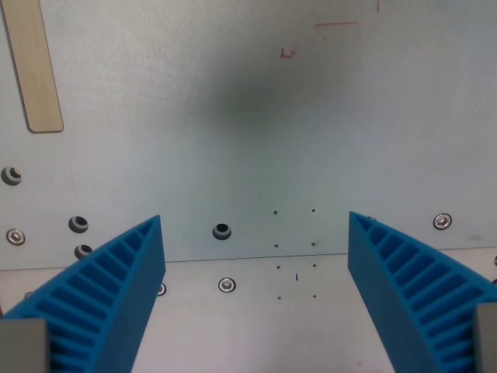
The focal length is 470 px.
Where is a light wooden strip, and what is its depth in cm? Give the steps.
Position in the image: (33, 66)
Edge pixels: (15, 69), (50, 62)
Apparent size = sqrt((50 - 15)^2 + (69 - 62)^2) = 36 px
True size ≈ 3.2 cm
Distance from the camera = focal length * true size / apparent size = 470 * 3.2 / 36 = 41.8 cm
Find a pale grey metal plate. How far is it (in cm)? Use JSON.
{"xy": [256, 132], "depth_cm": 44.7}
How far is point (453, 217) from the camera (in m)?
0.49
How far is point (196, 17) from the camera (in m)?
0.40
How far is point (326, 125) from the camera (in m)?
0.45
